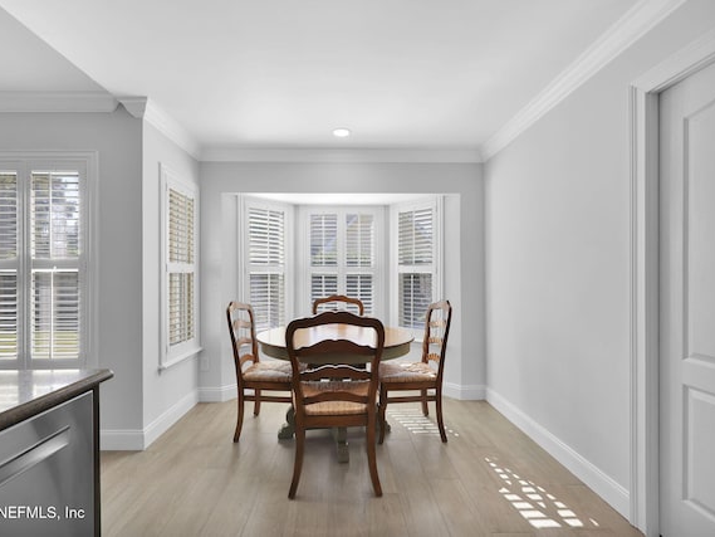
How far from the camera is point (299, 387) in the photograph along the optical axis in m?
2.46

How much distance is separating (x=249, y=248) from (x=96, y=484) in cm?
337

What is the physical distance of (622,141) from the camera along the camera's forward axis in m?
2.30

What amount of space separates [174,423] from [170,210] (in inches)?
68.2

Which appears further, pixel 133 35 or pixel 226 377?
pixel 226 377

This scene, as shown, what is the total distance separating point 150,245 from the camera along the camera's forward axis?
3.28 meters

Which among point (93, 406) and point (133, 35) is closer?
point (93, 406)

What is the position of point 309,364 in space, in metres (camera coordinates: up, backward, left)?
(-0.56, -2.67, 0.28)

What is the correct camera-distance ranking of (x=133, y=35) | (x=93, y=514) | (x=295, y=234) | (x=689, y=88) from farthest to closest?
(x=295, y=234) > (x=133, y=35) > (x=689, y=88) > (x=93, y=514)

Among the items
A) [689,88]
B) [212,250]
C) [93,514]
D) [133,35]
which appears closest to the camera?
[93,514]

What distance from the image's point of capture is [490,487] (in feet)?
8.55

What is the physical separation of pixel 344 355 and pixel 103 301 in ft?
6.06

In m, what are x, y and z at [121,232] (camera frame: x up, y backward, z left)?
(0.26, -3.15, 1.66)

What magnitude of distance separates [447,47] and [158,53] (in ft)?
5.21

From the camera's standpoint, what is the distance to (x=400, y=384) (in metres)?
3.20

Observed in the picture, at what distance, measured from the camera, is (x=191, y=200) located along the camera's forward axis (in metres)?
4.12

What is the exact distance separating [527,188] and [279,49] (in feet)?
6.70

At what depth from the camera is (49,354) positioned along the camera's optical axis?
313 centimetres

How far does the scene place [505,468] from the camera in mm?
2872

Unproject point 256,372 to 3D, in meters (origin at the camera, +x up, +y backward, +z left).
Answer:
(-0.75, -3.25, 0.73)

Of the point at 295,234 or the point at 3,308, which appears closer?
the point at 3,308

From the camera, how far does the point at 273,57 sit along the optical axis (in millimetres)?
2547

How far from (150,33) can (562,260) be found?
2.69 m
